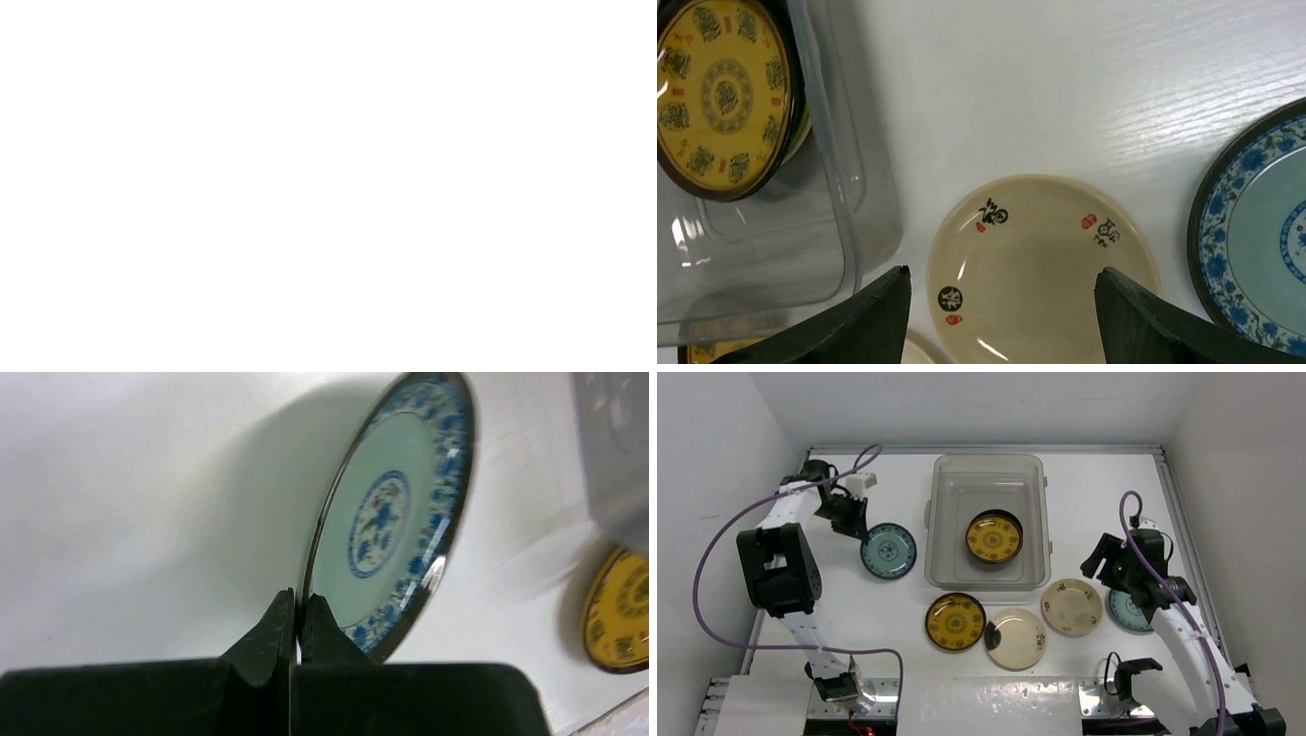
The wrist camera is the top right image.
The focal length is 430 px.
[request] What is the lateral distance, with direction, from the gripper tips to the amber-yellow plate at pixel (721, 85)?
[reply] 20.9 cm left
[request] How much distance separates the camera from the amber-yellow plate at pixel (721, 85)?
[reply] Roughly 31.5 cm
